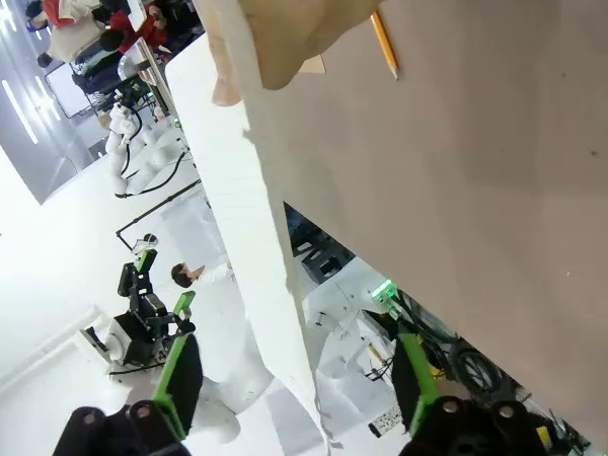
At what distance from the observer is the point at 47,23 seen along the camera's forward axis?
8.815ft

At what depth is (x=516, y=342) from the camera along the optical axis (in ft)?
1.18

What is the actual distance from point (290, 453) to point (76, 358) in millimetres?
3975

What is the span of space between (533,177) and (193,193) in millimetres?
2665

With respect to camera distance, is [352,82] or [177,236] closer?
[352,82]

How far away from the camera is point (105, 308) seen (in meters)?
3.88

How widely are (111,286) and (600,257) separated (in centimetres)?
440.6

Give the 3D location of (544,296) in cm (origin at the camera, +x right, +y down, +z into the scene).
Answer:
(22.3, 6.1, 28.5)

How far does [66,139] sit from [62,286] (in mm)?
2611

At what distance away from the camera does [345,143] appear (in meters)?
0.48

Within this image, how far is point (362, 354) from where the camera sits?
126.2 centimetres

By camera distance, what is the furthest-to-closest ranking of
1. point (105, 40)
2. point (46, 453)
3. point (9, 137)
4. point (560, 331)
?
point (9, 137) > point (46, 453) > point (105, 40) > point (560, 331)

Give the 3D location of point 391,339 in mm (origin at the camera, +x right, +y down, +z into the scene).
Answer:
(280, 356, 1112)

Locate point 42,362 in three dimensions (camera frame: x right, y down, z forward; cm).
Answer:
(-343.4, 171.7, 369.8)

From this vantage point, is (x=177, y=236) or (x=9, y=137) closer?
(x=177, y=236)

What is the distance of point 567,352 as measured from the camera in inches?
11.08

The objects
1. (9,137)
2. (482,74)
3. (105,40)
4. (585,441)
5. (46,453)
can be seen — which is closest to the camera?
(482,74)

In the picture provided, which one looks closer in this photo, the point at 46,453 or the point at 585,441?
the point at 585,441

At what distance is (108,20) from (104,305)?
3.18 m

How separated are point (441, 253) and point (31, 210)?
414.5cm

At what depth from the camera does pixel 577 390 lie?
0.29 meters

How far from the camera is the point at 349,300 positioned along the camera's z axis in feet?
2.96

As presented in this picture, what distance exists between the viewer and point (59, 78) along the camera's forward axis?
4651mm
